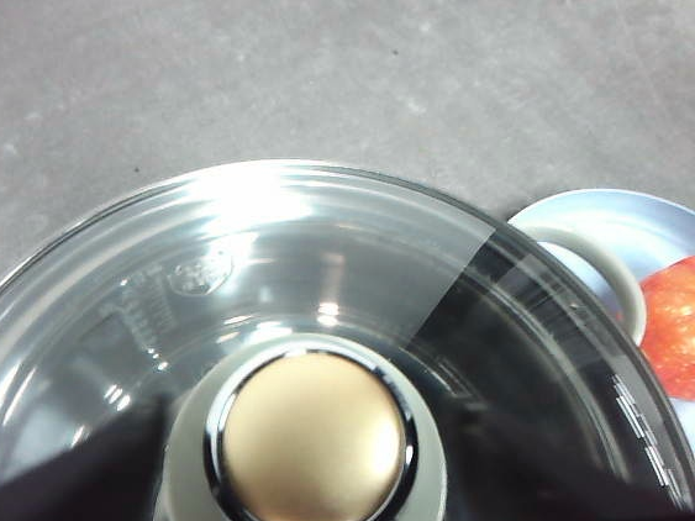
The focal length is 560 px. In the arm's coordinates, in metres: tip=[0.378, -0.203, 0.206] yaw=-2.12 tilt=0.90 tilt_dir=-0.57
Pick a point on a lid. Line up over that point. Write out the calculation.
Lid: pixel (219, 263)
Going straight down, the gripper lands at: (313, 430)
Gap right in the image ≈ -0.036 m
Gap up in the image ≈ 0.092 m
Image right, in the arm's axes = (cos(yaw), sin(yaw)) = (cos(-2.12), sin(-2.12)) = (-0.522, -0.853)
Image up, in the arm's axes = (-sin(yaw), cos(yaw)) = (0.853, -0.522)
Move = gap right × image right + gap up × image up = -0.036 × (-0.522, -0.853) + 0.092 × (0.853, -0.522) = (0.097, -0.017) m
Goal = tip + move = (0.378, -0.203) + (0.097, -0.017) = (0.475, -0.220) m
Distance to move = √(0.097² + (-0.017)²) = 0.098 m
Lined up to begin with (within 0.02 m)? 0.098 ≥ 0.02, so no
